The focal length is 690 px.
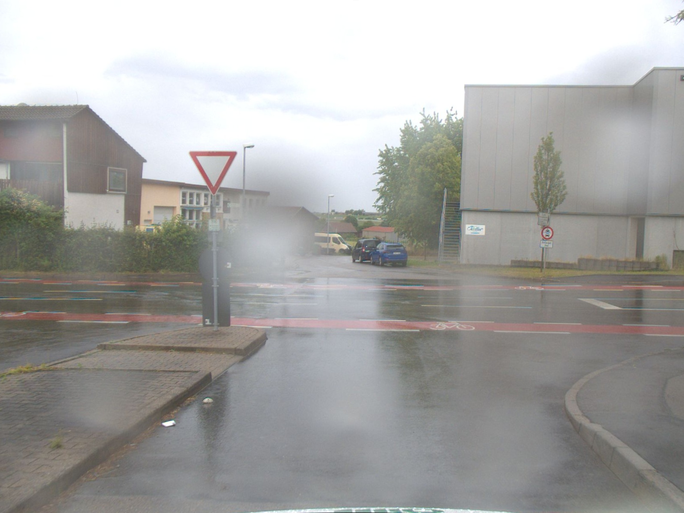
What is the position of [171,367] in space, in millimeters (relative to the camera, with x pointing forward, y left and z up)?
(9038, 2222, -1374)

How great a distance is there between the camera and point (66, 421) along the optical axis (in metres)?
5.88

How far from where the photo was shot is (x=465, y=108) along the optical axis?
4314 cm

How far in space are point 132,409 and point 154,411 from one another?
0.90 feet

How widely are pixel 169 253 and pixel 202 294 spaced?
2.60 meters

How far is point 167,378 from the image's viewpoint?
7.85m

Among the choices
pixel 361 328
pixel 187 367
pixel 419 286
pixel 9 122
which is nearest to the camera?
pixel 187 367

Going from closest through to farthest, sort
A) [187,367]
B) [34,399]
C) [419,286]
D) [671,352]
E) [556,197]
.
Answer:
[34,399] < [187,367] < [671,352] < [419,286] < [556,197]

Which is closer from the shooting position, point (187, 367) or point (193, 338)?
point (187, 367)

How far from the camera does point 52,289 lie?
30.1m

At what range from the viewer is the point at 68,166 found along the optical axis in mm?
38197

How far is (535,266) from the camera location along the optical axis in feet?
124

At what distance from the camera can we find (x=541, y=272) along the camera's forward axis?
107 feet

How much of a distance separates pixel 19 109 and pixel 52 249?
1423 cm

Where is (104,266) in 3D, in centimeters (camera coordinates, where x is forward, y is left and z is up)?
(3023, 1034, -41)

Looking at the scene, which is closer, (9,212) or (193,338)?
(193,338)

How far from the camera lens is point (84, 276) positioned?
2943cm

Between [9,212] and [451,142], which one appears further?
[451,142]

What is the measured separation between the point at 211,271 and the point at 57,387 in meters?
26.1

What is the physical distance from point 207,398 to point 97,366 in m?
2.57

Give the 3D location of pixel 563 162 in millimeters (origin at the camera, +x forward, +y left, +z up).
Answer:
(42258, -13621, 5524)

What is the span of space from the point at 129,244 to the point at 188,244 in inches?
107

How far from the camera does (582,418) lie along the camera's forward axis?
6.33 metres
